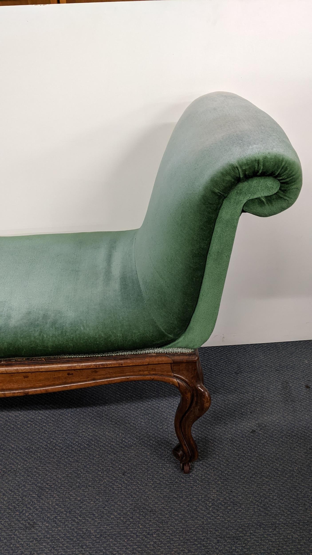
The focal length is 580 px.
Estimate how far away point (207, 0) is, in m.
1.492
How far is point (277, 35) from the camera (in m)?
1.531
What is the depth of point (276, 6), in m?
1.503
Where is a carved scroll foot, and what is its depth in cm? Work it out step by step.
Pixel: (188, 409)
Edge pixels: (184, 473), (192, 362)
Apparent size = sqrt((192 - 184)^2 + (473 - 362)^2) = 111 px
True size ≈ 27.0 cm
Distance from the camera = focal length * true size / apparent size = 580 * 27.0 / 111 = 141.1 cm
